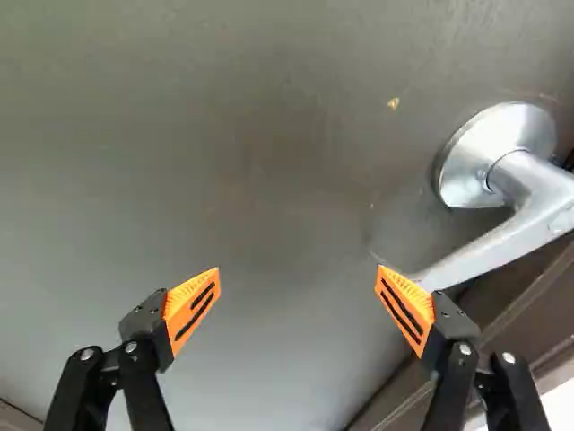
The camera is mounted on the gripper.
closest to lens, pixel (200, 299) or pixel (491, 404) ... pixel (491, 404)
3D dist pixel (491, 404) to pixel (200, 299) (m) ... 0.175
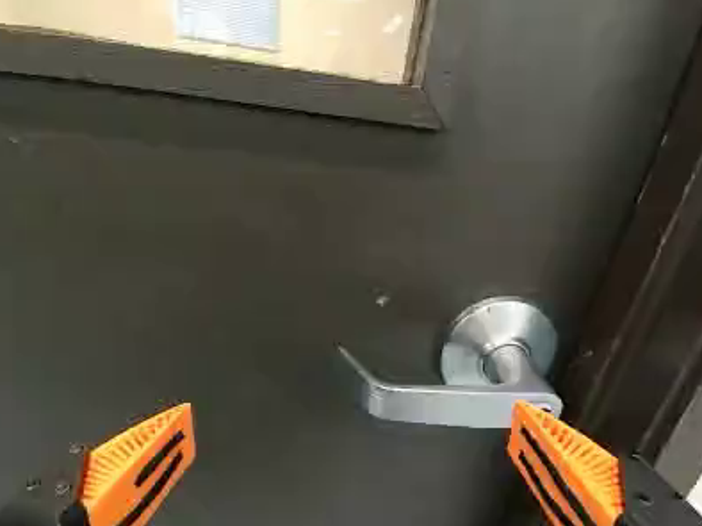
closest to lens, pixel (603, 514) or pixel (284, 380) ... pixel (603, 514)
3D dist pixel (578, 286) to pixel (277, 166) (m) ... 0.215
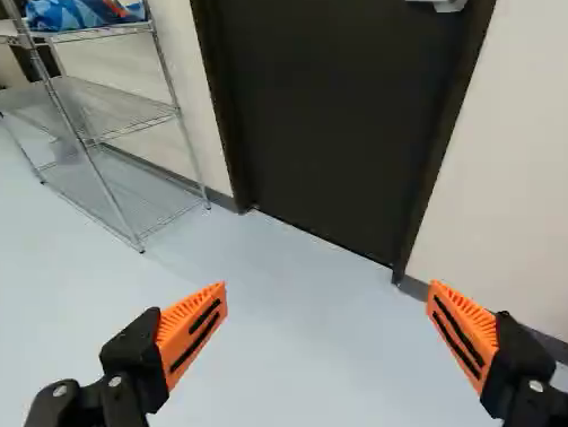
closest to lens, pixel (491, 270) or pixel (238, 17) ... pixel (491, 270)
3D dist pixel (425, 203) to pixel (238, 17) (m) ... 0.931
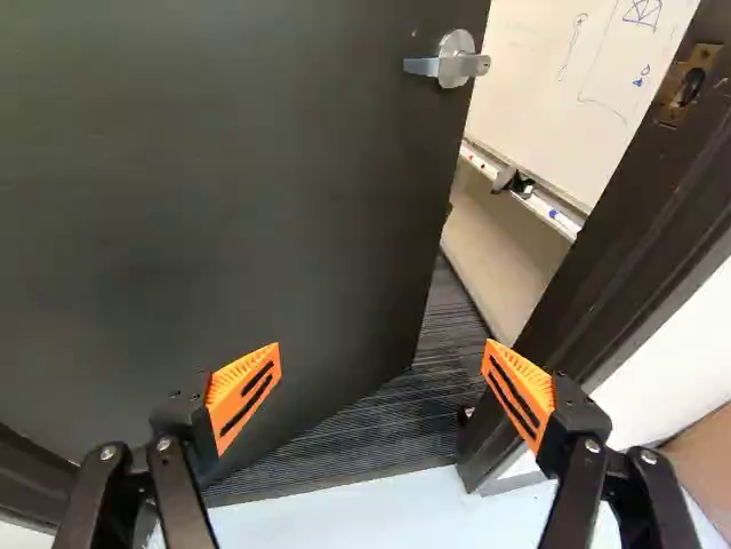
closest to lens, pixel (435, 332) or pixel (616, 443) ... pixel (616, 443)
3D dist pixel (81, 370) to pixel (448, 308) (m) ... 1.312
